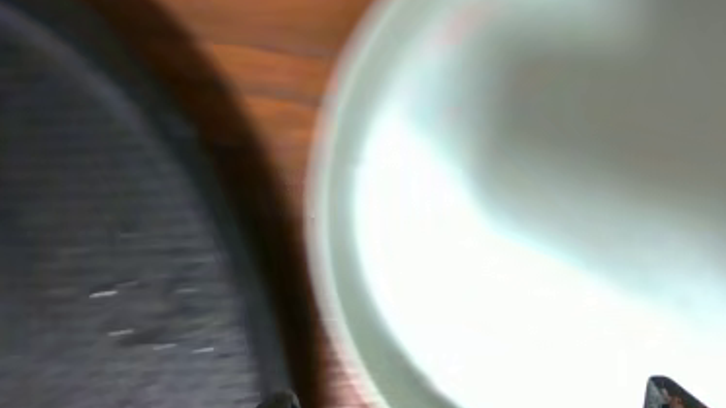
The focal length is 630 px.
Given the pale mint plates at (657, 150) and the spot at (90, 135), return the one closer to the camera. Reply in plain English.
Comparing the pale mint plates at (657, 150) with the spot at (90, 135), the nearer to the camera is the pale mint plates at (657, 150).
How much distance separates the camera from the spot at (618, 300), in centimeters? A rough figure will do. Reply in plain English.
The z-distance from the camera to the spot at (618, 300) is 19 cm.
What distance is the spot at (548, 278) from the camera at, in centimeters? A rough figure will do. Reply in plain English.
From the lens, the spot at (548, 278) is about 19 cm away.
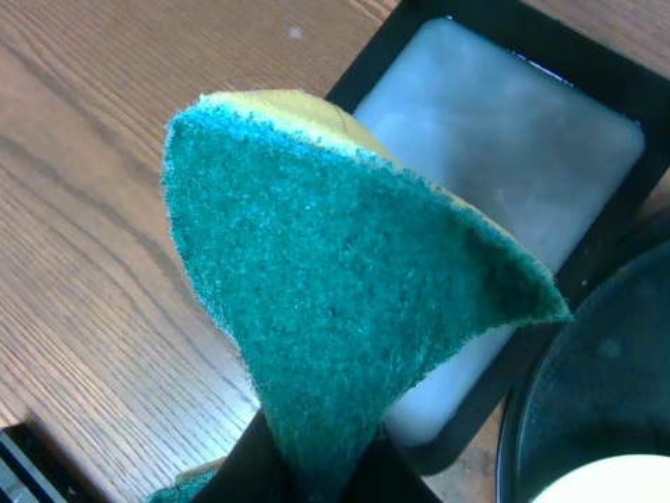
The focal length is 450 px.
Given the spot at (549, 421) and the green scouring sponge at (328, 266), return the one closer to the camera. Reply in plain English.
Comparing the spot at (549, 421) with the green scouring sponge at (328, 266), the nearer to the camera is the green scouring sponge at (328, 266).
How much distance separates the camera from the spot at (314, 316), in centimeters? A rough figure will do. Reply in plain English.
The z-distance from the camera to the spot at (314, 316) is 7 cm.
What distance is the spot at (74, 302) from the camera at, in centimeters? A rough figure will do. Reply in plain English.
From the lens, the spot at (74, 302) is about 33 cm away.
